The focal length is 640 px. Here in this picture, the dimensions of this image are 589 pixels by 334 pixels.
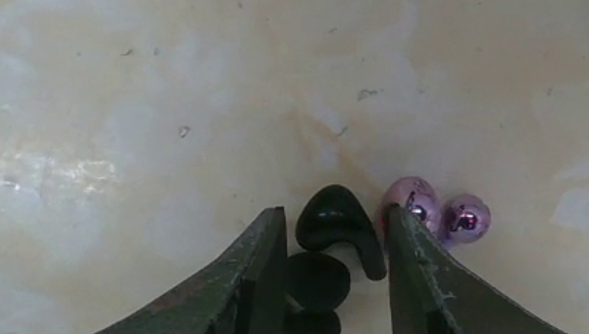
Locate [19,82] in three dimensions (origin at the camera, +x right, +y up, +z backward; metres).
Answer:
(-0.063, 0.020, -0.152)

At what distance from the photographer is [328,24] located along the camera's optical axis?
0.15 metres

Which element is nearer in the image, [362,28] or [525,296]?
[362,28]

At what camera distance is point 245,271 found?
10.5cm

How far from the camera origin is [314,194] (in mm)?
167

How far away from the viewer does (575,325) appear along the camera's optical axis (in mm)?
187

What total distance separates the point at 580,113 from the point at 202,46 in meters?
0.10

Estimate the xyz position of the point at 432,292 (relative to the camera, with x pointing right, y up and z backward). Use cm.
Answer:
(2.1, -1.9, -9.4)

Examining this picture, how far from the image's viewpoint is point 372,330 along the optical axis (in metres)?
0.18

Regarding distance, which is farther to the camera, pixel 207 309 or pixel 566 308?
pixel 566 308

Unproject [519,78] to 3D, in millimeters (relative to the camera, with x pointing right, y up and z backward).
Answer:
(60, 23, -162)

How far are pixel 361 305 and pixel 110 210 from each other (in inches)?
2.82

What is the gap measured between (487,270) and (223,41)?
0.318 feet

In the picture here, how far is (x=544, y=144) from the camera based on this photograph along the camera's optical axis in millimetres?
168

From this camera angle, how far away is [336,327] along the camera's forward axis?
17.3cm

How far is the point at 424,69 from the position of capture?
0.16 meters

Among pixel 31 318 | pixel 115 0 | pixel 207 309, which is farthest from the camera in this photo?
pixel 31 318

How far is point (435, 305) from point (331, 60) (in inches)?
3.23

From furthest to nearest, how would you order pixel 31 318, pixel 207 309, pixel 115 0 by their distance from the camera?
1. pixel 31 318
2. pixel 115 0
3. pixel 207 309

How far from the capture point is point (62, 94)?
15.4 cm

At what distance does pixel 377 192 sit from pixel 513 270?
4.8 cm

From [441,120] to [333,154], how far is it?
0.098 ft

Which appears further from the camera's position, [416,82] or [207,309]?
[416,82]
